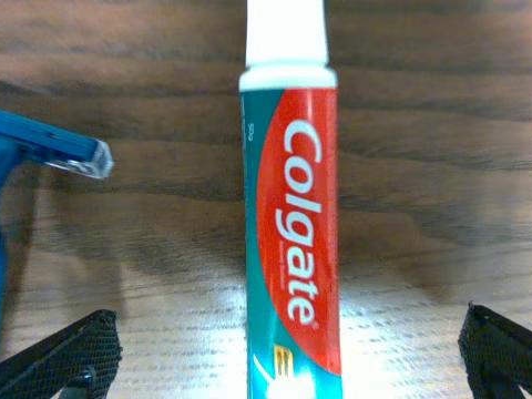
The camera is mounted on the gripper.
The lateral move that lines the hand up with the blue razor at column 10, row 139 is 6.0 cm left.
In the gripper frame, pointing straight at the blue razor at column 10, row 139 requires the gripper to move up.
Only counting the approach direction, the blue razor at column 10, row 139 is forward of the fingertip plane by 0.7 cm.
